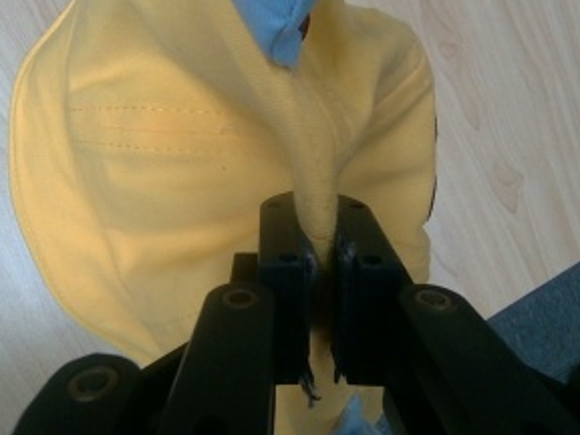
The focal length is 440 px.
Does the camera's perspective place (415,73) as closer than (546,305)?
Yes

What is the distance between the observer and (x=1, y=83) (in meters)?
0.23

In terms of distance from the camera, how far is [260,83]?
0.286ft

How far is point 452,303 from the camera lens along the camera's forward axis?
0.238ft

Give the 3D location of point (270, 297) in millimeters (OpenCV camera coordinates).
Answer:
(-3, 13, 73)

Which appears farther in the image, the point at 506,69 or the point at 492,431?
the point at 506,69

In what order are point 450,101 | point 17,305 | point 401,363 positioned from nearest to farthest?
1. point 401,363
2. point 17,305
3. point 450,101

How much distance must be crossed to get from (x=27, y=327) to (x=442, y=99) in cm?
29.7

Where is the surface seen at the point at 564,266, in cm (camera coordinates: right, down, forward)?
(20.9, 3.8, 34.4)

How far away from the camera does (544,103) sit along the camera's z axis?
327 millimetres

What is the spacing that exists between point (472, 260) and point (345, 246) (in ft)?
0.87

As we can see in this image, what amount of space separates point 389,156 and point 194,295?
0.255ft

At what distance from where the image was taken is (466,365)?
59 millimetres

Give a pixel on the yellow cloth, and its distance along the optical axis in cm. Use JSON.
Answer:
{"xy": [319, 212], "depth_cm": 9.3}

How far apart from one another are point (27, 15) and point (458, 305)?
0.856ft

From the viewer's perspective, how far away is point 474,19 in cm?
30.5

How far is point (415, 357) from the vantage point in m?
0.07

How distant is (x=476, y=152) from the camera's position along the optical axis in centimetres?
31.5

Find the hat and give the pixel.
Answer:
(174,139)
